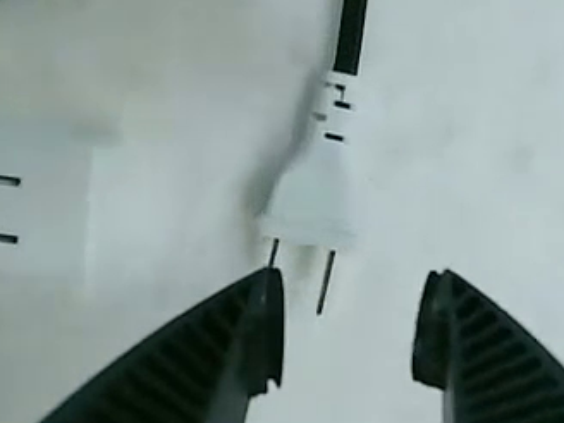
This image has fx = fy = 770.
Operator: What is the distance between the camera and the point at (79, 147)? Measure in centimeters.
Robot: ~15.6 cm
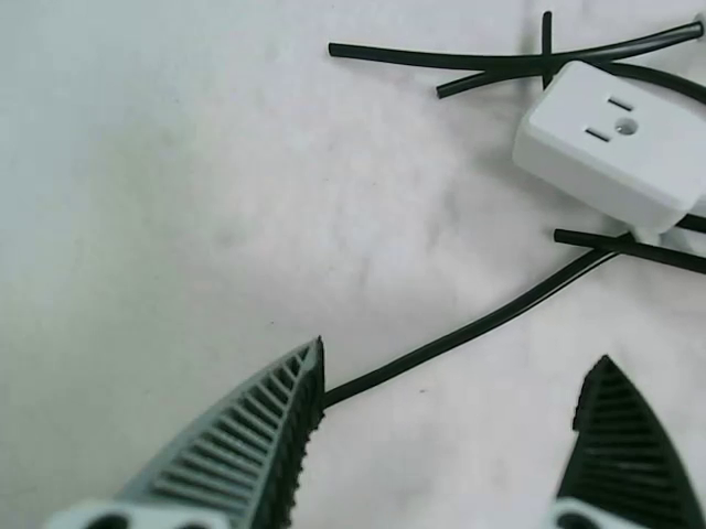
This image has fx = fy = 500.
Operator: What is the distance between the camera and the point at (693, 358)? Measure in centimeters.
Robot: ~15.5 cm
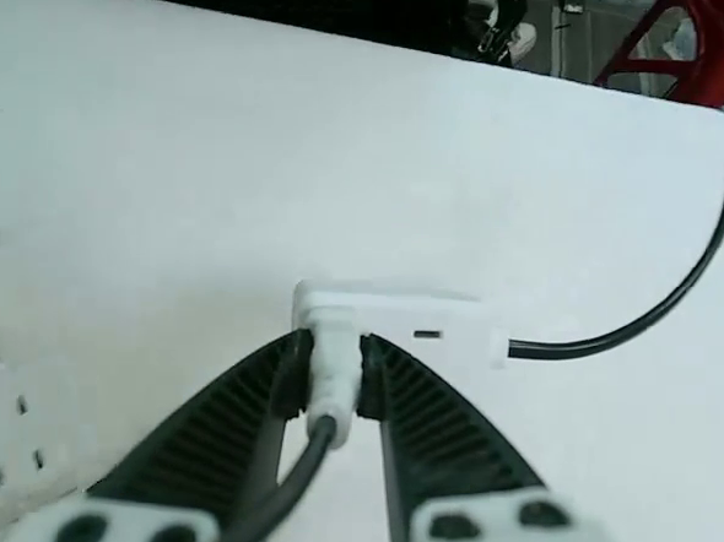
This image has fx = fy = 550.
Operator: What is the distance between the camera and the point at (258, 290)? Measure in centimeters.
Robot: ~24.4 cm
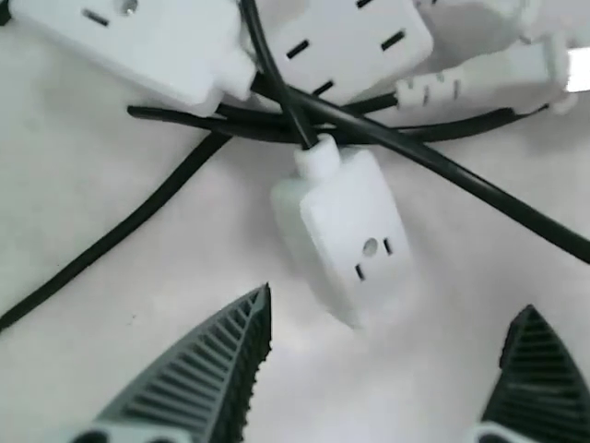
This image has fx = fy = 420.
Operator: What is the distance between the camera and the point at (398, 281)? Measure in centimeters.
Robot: ~13.0 cm
